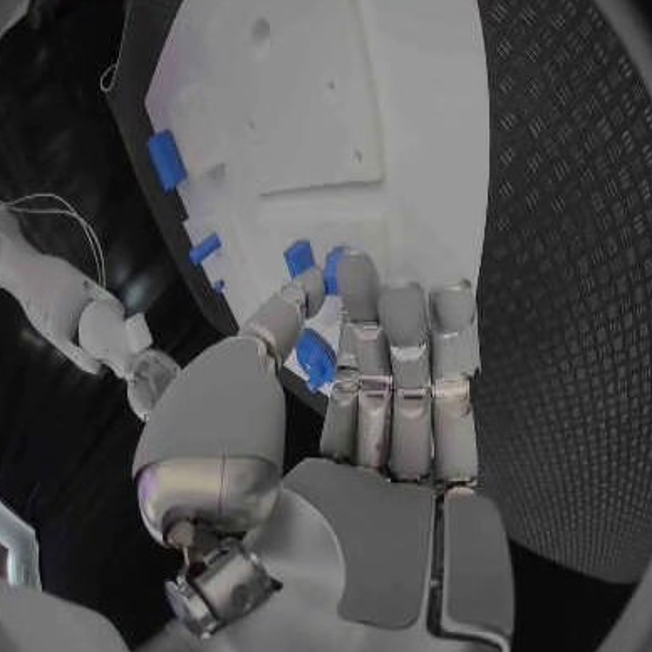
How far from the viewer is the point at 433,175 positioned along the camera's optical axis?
9.2cm

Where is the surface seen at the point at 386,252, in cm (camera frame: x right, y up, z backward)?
(3.4, 3.3, -12.3)

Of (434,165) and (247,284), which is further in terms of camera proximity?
(247,284)

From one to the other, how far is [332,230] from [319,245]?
1.7 centimetres

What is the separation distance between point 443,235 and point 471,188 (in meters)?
0.03

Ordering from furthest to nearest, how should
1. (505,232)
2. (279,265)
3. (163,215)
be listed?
(163,215), (279,265), (505,232)

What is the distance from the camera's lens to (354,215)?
124 mm

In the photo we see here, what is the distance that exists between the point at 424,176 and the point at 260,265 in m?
0.18

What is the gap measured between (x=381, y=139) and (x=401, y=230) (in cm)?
4.0

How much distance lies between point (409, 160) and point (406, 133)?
0.035 ft

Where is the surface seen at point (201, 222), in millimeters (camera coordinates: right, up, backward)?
(-158, 108, -254)

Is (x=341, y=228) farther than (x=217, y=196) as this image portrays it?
No

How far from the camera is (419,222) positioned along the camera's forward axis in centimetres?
10.9

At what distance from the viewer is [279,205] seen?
166 millimetres

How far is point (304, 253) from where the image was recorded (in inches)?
5.98

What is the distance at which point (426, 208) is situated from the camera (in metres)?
0.10

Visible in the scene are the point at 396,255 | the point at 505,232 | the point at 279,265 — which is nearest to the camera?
the point at 505,232

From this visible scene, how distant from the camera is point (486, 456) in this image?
163 millimetres

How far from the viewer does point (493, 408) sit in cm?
13.7

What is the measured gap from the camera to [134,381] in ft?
0.93

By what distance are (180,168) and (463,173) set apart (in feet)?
0.97

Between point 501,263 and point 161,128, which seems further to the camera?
point 161,128

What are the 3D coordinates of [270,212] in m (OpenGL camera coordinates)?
(-0.044, 0.074, -0.172)
